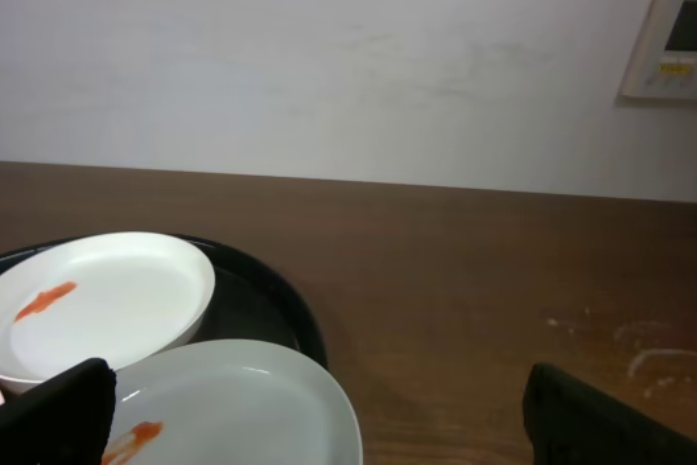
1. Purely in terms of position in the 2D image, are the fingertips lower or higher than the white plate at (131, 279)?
lower
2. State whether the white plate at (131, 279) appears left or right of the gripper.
left
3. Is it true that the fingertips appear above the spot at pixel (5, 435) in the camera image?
yes
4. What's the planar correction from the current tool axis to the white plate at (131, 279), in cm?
17.6 centimeters left / 14.0 centimeters down
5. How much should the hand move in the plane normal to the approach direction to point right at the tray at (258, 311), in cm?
5.2 centimeters left / 14.7 centimeters down
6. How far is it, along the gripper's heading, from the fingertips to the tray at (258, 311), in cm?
23.2 centimeters
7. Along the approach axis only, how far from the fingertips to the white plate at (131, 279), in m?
0.270 meters
